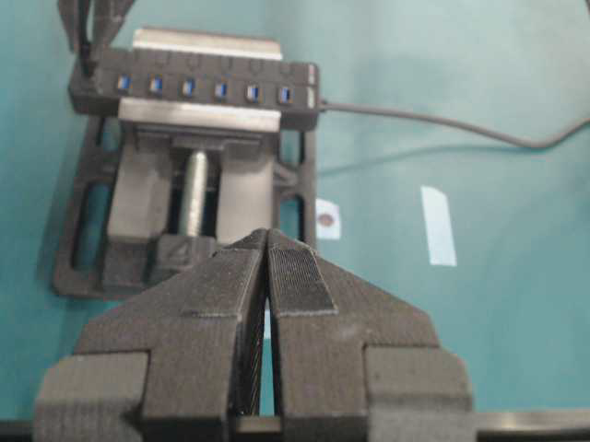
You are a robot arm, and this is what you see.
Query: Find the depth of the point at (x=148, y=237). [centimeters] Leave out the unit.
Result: 33.8
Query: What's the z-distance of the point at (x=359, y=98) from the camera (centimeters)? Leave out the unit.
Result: 44.5
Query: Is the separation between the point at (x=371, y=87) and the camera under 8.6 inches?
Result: No.
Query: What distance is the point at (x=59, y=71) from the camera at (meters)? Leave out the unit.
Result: 0.427
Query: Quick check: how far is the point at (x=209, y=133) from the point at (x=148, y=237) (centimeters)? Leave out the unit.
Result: 7.2
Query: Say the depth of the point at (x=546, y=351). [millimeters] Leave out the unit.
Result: 360
